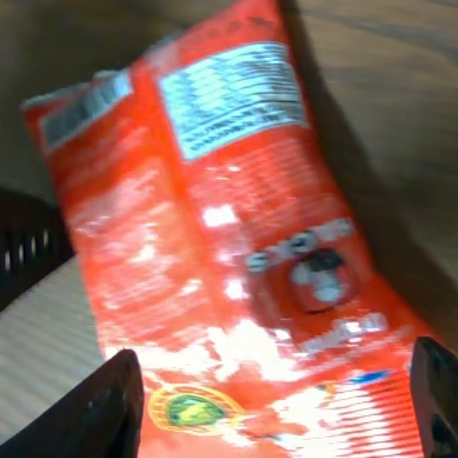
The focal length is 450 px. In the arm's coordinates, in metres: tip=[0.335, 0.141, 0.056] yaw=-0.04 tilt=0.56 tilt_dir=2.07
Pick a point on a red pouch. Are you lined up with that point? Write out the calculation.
Red pouch: at (236, 287)
Spot straight below the gripper: (305, 343)
Offset right in the image: about -0.021 m
Offset up in the image: about 0.016 m
Image right, in the arm's axes = (cos(yaw), sin(yaw)) = (cos(-0.04), sin(-0.04)) = (0.999, -0.040)
Image up, in the arm's axes = (-sin(yaw), cos(yaw)) = (0.040, 0.999)
Move = offset right * image right + offset up * image up = -0.021 * (0.999, -0.040) + 0.016 * (0.040, 0.999) = (-0.020, 0.017) m
Target = tip + move = (0.335, 0.141) + (-0.020, 0.017) = (0.315, 0.158) m
Distance to move = sqrt((-0.020)^2 + 0.017^2) = 0.026 m
Lined up (within 0.02 m)? 0.026 >= 0.02, so no
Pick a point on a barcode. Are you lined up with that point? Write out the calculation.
Barcode: at (71, 119)
Spot straight below the gripper: (305, 343)
Offset right in the image: about -0.083 m
Offset up in the image: about 0.073 m
Image right, in the arm's axes = (cos(yaw), sin(yaw)) = (cos(-0.04), sin(-0.04)) = (0.999, -0.040)
Image up, in the arm's axes = (-sin(yaw), cos(yaw)) = (0.040, 0.999)
Move = offset right * image right + offset up * image up = -0.083 * (0.999, -0.040) + 0.073 * (0.040, 0.999) = (-0.080, 0.076) m
Target = tip + move = (0.335, 0.141) + (-0.080, 0.076) = (0.255, 0.217) m
Distance to move = sqrt((-0.080)^2 + 0.076^2) = 0.110 m
Lined up (within 0.02 m)? 0.110 >= 0.02, so no
